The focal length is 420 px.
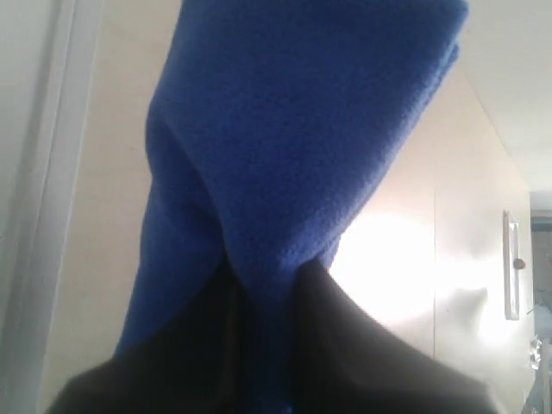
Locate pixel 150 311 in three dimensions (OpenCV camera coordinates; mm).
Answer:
(-35, 35, 120)

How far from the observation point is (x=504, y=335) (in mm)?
909

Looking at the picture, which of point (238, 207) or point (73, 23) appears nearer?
point (238, 207)

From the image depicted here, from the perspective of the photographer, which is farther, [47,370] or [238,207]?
[47,370]

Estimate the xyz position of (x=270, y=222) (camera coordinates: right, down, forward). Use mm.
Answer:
(-1, 8, 101)

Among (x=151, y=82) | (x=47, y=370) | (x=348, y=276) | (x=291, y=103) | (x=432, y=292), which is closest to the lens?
(x=291, y=103)

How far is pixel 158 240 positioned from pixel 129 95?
84 mm

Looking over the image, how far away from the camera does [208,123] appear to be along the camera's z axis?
0.327ft

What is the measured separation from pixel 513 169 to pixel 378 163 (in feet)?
4.34

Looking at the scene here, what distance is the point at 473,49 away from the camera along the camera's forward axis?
664 mm

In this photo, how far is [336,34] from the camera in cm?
9.7

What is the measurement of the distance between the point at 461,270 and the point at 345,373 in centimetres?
62.9

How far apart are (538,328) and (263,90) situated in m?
1.72

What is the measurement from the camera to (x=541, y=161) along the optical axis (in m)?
1.23

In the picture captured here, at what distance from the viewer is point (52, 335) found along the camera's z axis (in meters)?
0.14

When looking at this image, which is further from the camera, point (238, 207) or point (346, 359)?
point (238, 207)

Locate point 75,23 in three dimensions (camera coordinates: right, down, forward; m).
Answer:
(-0.074, -0.061, 0.159)

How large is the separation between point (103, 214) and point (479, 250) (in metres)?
0.73

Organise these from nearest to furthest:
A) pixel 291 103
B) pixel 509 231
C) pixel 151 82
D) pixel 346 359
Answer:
pixel 346 359
pixel 291 103
pixel 151 82
pixel 509 231

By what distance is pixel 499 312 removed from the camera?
883 millimetres

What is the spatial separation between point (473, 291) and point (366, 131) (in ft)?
2.25

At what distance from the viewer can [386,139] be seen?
0.10 metres

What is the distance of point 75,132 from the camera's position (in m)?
0.15
